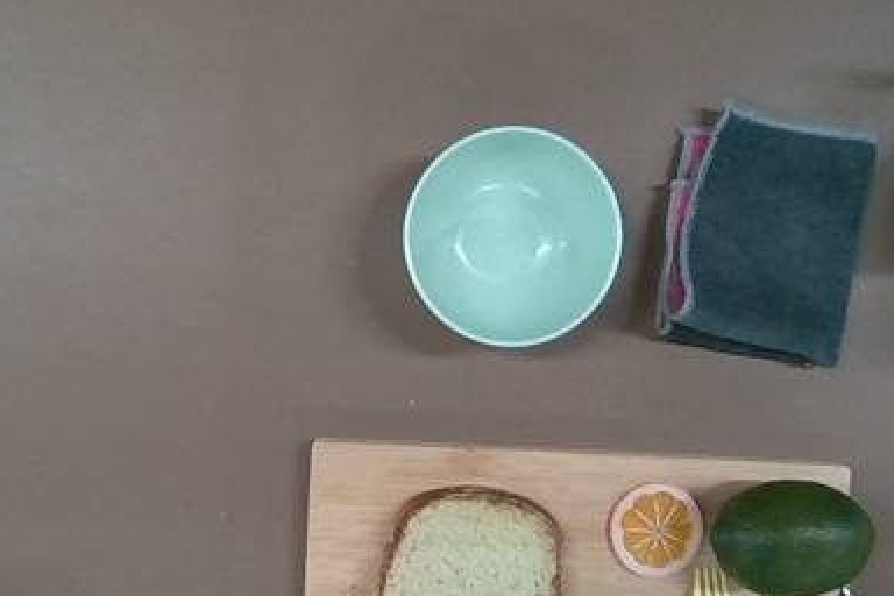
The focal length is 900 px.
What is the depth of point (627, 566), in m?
0.546
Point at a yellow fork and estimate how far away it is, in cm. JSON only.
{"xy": [708, 590], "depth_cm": 54.2}
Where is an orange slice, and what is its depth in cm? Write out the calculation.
Pixel: (657, 515)
Opposite edges: (608, 529), (701, 529)
Size in the image = 701 - 608 = 93 px
Real size ≈ 5.6 cm
Depth = focal length · real size / size in the image = 900 · 5.6 / 93 = 54.2 cm
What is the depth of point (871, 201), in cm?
54.5
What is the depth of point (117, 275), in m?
0.546
